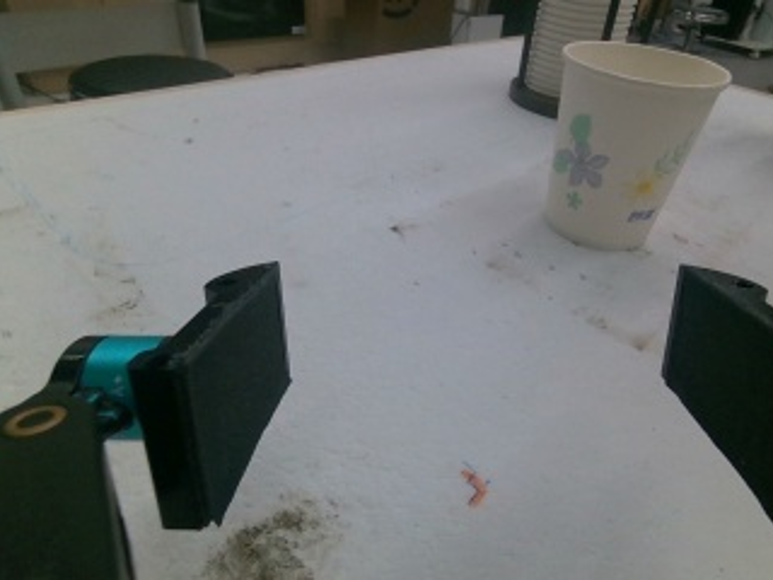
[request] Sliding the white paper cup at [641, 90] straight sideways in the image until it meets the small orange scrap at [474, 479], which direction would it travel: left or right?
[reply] left
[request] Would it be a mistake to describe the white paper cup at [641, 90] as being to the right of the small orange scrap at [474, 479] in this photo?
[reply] no
